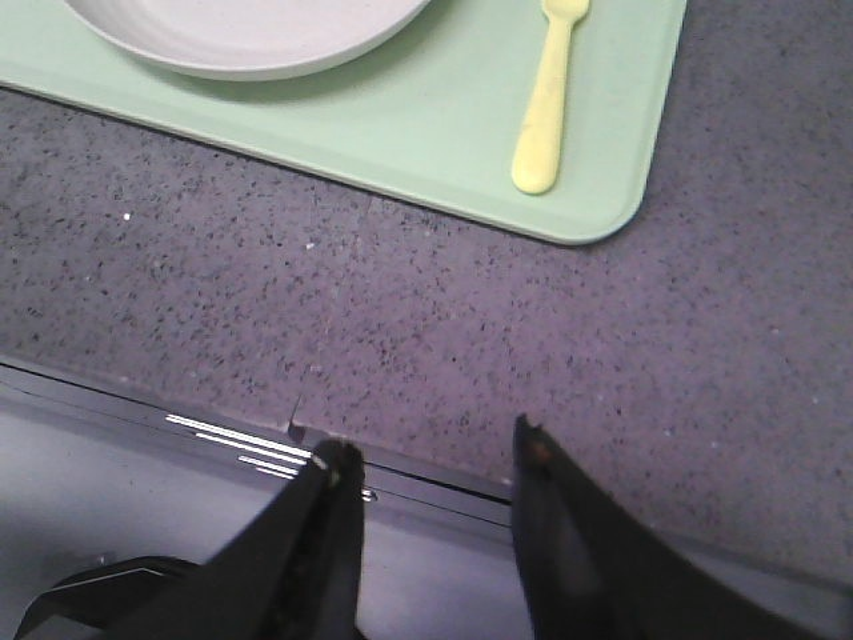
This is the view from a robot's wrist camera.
Where is the plate @ (205, 39) vertically relative to where my hand is pointing, in the wrist camera image? (in cm) Answer: up: 8
Where is the fork vertically relative to where my hand is pointing, in the wrist camera image? (in cm) Answer: up: 3
Determine if the end effector, advanced 10 cm along its pointing direction, would still be short of the plate @ (205, 39). Yes or no? Answer: Yes
If I wanted my jaws lined up with the plate @ (205, 39), how far would I slide sideways? (in cm) Answer: left: 12
Estimate the left/right move needed to align the gripper with the fork. (in cm) Answer: right: 5
Report the depth value at the fork. (in cm) Number only. Answer: 32
